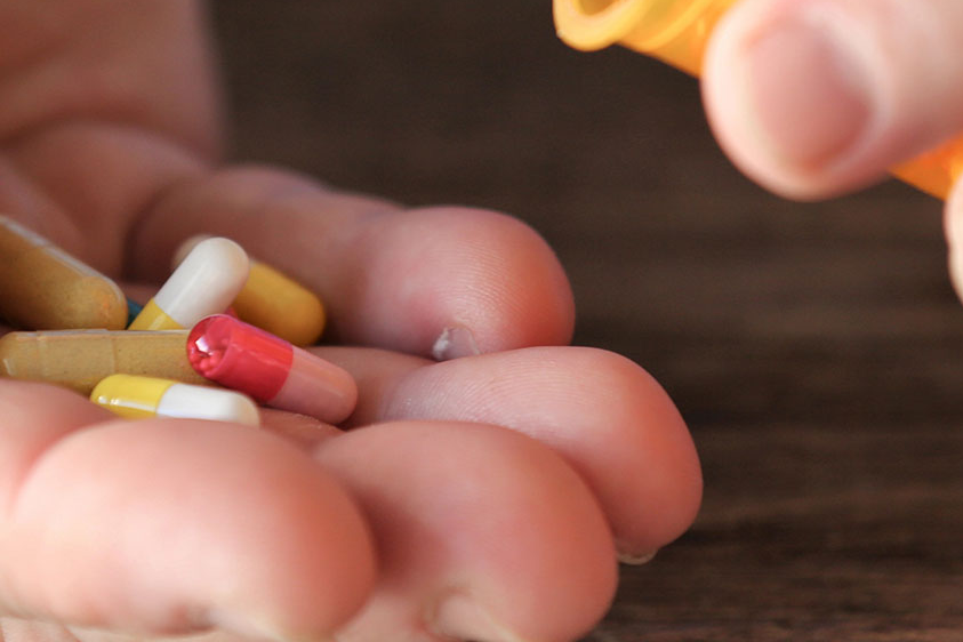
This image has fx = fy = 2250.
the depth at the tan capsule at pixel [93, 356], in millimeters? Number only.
222

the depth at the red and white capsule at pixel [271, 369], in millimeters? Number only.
218

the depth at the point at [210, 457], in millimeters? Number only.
176

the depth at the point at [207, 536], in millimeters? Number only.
172

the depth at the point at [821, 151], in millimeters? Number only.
178

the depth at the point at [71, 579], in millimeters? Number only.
173

